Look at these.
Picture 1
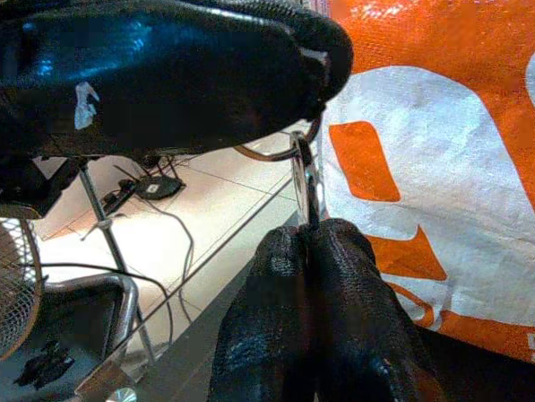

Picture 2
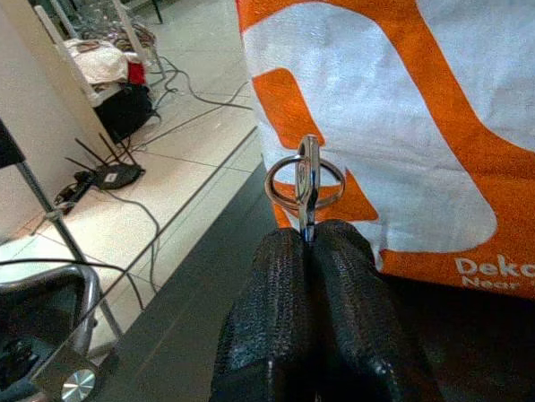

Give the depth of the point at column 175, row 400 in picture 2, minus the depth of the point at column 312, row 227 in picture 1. 19.2 centimetres.
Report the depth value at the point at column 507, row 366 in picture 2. 24.3 centimetres.
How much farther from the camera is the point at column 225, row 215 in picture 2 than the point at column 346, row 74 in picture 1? 35.6 centimetres.
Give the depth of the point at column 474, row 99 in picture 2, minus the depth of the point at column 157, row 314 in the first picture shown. -22.2 centimetres.
